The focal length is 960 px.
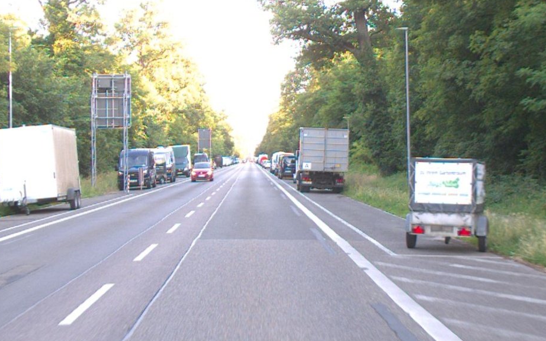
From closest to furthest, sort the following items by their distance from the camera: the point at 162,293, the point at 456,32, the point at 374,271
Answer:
the point at 162,293
the point at 374,271
the point at 456,32

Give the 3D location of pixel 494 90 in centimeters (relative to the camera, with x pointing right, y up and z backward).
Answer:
(797, 274, -3445)

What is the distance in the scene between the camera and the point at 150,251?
55.0 feet

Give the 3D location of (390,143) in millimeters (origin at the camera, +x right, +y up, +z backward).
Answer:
(8577, 1889, -69872)

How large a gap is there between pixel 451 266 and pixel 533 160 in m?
22.8

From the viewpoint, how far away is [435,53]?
124 feet

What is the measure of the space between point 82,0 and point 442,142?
37.8 m

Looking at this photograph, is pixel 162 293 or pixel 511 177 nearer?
pixel 162 293

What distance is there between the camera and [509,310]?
34.4 ft

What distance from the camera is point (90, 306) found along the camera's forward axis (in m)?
10.4

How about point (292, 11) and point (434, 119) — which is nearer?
point (434, 119)

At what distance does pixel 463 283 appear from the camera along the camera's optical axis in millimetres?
12702

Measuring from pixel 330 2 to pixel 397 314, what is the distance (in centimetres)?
6101

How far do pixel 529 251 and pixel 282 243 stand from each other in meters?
4.73

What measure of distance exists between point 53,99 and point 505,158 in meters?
27.2

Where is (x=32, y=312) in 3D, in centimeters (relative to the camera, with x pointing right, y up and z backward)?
(-254, -143, -1011)

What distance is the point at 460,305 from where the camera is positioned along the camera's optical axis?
35.4 ft

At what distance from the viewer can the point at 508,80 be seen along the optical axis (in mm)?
31870

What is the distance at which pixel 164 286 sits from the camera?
39.7ft

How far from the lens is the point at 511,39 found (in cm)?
3105

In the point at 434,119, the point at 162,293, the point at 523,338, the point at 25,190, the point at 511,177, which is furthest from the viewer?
the point at 434,119

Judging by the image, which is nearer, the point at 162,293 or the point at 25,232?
the point at 162,293

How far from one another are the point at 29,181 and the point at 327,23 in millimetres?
39338
